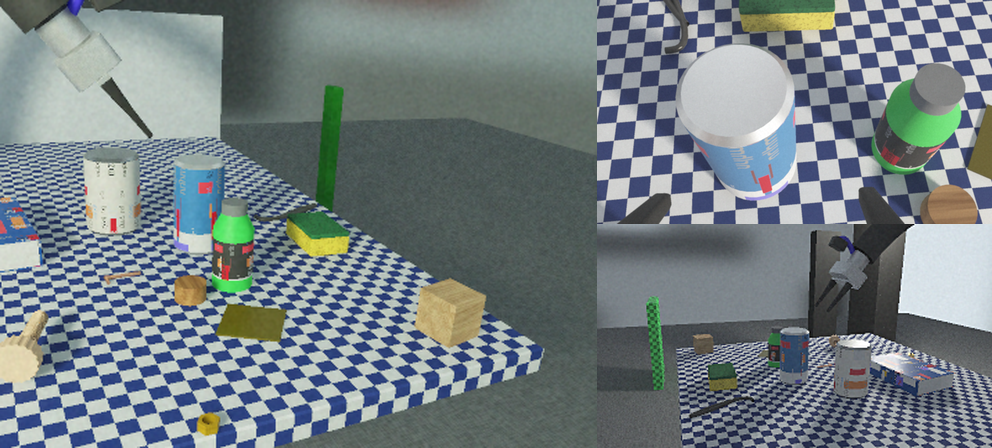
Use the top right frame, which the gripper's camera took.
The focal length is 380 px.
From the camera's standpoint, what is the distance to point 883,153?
0.296m

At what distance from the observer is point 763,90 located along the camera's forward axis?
20.8 centimetres

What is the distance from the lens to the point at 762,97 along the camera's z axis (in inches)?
8.10

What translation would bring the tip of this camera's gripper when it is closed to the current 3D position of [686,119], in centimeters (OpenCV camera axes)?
(-4.6, -2.7, 6.5)

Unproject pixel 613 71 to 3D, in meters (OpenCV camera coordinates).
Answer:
(-0.171, -0.038, 0.360)

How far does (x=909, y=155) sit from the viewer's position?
0.273m

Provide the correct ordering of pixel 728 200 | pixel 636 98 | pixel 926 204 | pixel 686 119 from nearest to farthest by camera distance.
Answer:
pixel 686 119
pixel 926 204
pixel 728 200
pixel 636 98

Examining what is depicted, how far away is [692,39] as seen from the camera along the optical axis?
37.6cm

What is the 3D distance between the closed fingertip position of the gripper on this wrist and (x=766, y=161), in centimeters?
9.3

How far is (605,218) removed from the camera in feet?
0.980

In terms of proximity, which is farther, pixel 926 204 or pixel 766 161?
pixel 926 204

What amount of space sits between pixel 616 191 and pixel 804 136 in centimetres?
16.0

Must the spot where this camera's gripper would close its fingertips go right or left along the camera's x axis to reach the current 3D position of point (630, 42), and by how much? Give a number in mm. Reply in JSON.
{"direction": "left", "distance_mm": 150}

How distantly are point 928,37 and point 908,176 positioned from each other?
0.144 metres

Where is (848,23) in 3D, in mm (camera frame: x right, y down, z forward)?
(54, -89, 382)

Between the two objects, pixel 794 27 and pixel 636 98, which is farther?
pixel 794 27

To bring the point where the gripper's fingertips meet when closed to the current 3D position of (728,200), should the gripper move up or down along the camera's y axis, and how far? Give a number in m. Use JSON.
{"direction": "down", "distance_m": 0.040}

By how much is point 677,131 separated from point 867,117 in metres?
0.166

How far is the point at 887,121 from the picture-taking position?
0.265 metres

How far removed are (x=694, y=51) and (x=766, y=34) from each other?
0.072 m

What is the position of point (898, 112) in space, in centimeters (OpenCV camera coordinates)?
(6.8, 0.0, 25.0)

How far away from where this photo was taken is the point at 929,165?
1.031 ft

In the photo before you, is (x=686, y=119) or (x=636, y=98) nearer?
(x=686, y=119)

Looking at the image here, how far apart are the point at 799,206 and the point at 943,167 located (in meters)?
0.122

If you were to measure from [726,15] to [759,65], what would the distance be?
0.194m

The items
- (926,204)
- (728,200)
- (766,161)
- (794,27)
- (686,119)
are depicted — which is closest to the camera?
(686,119)

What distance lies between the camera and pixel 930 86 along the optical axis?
22.9cm
